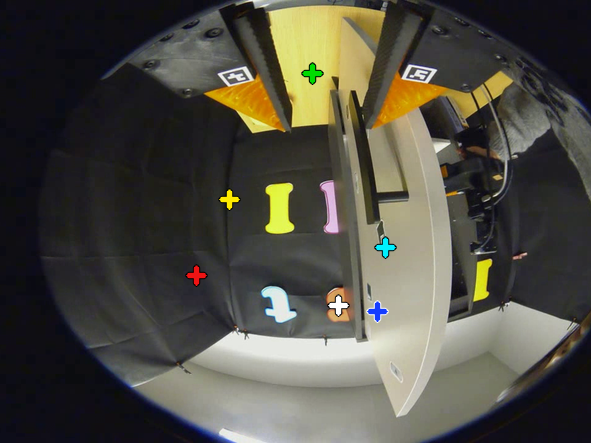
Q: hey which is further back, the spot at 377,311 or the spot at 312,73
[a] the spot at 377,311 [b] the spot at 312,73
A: b
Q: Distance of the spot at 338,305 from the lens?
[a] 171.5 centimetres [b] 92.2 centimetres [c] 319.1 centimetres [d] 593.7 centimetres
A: b
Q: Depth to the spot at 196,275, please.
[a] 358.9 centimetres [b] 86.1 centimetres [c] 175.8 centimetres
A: b
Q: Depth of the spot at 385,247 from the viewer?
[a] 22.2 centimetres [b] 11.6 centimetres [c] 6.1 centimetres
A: a
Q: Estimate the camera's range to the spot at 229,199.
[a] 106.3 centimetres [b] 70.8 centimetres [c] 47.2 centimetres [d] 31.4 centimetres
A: a
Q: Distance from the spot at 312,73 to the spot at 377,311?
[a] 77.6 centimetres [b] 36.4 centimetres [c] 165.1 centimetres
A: a
